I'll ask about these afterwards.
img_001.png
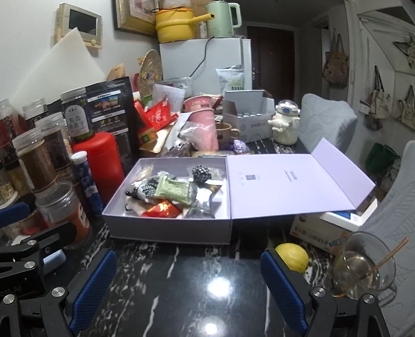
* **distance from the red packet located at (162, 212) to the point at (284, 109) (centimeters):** 55.5
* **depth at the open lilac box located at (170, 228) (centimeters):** 30.5
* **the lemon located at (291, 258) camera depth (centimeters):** 23.1
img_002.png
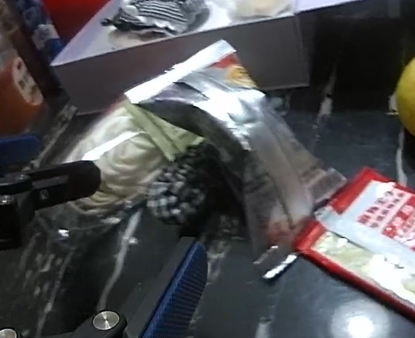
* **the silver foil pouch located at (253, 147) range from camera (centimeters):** 17.1
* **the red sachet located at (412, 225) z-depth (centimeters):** 15.6
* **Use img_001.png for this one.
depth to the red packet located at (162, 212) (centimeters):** 34.6
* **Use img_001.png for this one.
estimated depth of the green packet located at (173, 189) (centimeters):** 38.9
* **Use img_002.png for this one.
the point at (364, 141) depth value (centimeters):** 21.3
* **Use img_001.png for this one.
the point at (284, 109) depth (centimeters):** 65.0
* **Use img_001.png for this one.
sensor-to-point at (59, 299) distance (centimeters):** 5.1
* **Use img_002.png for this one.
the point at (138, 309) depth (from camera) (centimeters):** 8.5
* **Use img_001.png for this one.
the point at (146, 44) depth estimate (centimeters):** 96.8
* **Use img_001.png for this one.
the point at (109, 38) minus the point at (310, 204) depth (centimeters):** 35.2
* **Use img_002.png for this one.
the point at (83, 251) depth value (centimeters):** 23.7
